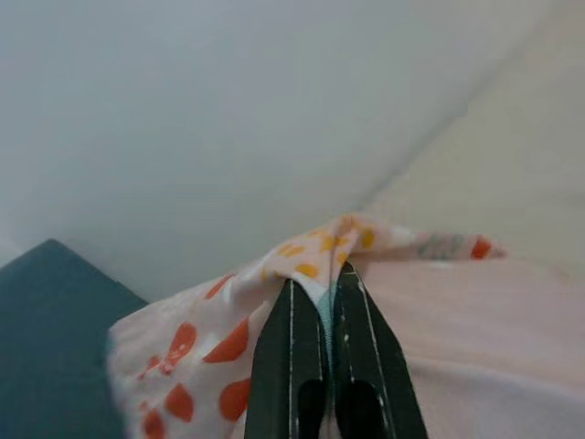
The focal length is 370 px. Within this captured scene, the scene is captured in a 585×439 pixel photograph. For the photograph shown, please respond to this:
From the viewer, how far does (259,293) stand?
120mm

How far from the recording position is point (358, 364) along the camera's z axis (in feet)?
0.237

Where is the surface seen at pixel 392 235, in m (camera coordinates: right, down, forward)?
(0.036, 0.007, 0.139)

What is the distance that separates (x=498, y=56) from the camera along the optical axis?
33.09 inches

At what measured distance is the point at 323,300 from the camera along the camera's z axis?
8.8cm

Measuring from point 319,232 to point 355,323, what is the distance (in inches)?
1.47

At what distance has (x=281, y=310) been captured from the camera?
0.086m

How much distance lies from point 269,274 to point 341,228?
0.088ft

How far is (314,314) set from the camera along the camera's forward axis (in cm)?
8.5

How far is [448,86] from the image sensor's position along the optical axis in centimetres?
84.1

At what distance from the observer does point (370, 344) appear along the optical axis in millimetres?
77

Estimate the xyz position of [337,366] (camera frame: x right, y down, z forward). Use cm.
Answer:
(0.9, 3.0, 7.6)

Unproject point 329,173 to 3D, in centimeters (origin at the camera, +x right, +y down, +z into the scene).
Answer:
(7.2, -9.4, 79.9)

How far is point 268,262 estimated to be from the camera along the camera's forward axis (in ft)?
0.378
